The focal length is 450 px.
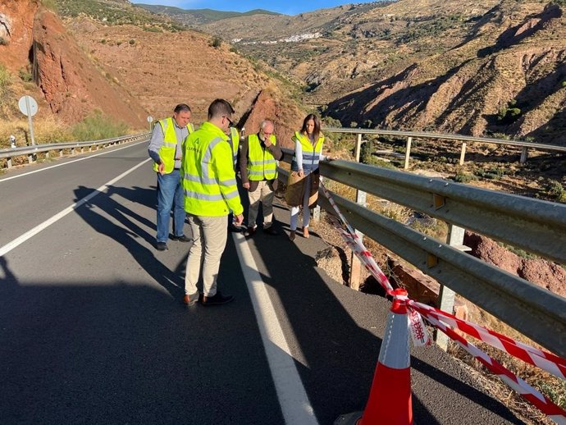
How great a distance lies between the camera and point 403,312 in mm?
2316

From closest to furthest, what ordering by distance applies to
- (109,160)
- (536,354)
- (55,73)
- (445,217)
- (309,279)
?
(536,354) < (445,217) < (309,279) < (109,160) < (55,73)

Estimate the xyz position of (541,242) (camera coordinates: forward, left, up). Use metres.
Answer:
(2.40, -1.39, -0.16)

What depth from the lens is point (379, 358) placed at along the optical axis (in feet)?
7.68

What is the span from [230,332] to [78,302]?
1.62m

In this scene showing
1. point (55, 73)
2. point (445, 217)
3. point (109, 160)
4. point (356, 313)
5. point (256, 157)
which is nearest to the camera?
point (445, 217)

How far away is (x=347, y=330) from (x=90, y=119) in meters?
36.7

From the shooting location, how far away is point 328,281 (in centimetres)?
484

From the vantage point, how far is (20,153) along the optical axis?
16.0 metres

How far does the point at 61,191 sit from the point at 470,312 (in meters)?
9.33

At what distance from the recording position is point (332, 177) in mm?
6324

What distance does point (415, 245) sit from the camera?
3.66m

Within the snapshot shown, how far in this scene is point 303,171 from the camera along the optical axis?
6672 mm

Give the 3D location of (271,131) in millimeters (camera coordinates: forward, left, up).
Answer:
(7156, 177, 1291)

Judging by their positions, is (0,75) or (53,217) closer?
(53,217)

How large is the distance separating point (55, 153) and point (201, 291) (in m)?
20.4

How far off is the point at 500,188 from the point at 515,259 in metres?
44.8

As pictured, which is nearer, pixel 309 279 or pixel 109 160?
pixel 309 279

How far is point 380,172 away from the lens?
180 inches

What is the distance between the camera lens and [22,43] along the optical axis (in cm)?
3906

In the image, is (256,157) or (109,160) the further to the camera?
(109,160)

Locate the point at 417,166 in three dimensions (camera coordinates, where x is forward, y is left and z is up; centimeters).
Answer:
(6141, -1839, 636)

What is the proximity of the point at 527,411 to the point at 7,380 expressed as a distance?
329 centimetres
